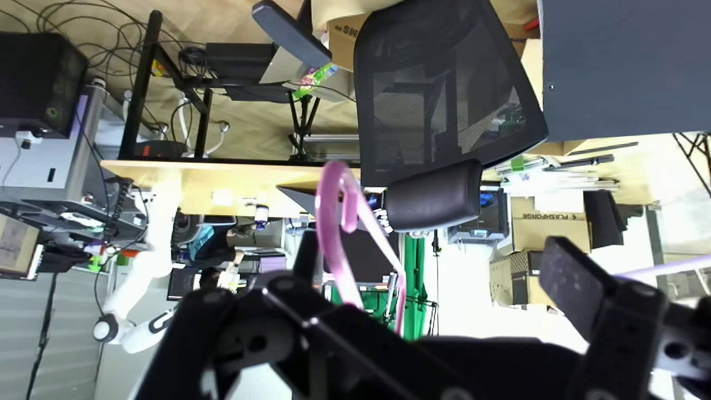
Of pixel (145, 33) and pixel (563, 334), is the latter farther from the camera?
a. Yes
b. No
a. Yes
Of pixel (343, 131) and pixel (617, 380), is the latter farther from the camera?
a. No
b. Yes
a. No
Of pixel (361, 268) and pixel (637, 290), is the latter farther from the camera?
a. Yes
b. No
b. No
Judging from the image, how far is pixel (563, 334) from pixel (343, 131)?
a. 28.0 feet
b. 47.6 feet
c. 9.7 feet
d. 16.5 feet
c. 9.7 feet
